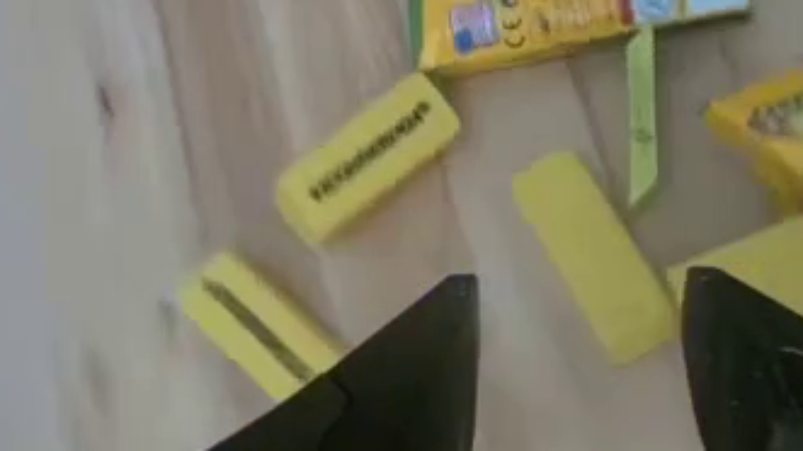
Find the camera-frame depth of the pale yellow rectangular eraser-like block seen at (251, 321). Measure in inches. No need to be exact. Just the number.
9
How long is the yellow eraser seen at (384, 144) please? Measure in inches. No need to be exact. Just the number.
2
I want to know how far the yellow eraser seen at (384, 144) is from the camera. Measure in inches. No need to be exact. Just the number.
9
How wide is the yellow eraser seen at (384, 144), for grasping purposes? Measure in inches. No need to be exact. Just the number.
1
